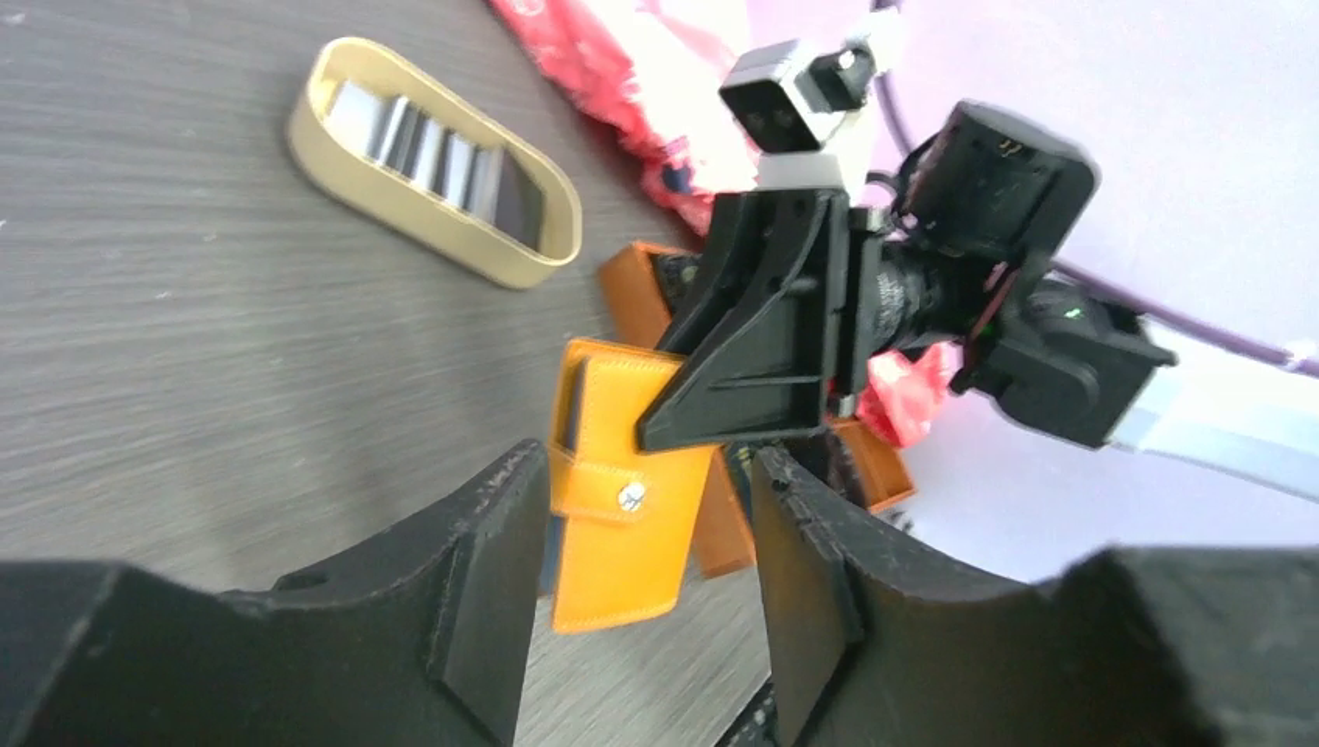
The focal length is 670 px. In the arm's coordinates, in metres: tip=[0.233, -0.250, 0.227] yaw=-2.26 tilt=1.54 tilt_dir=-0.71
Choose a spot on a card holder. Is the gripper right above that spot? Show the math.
Card holder: pixel (624, 494)
Going straight down, the gripper lands at: (281, 655)
Error right in the picture ~ 0.058 m
Error up in the picture ~ 0.041 m
Picture right, in the arm's axes = (cos(yaw), sin(yaw)) = (cos(-2.26), sin(-2.26)) = (-0.636, -0.772)
Picture up, in the arm's axes = (-sin(yaw), cos(yaw)) = (0.772, -0.636)
Move = error right * picture right + error up * picture up = 0.058 * (-0.636, -0.772) + 0.041 * (0.772, -0.636) = (-0.005, -0.071) m
Goal = tip + move = (0.233, -0.250) + (-0.005, -0.071) = (0.228, -0.321) m
Length of the move = sqrt((-0.005)**2 + (-0.071)**2) = 0.071 m
Lined up (within 0.02 m)? 0.071 >= 0.02, so no
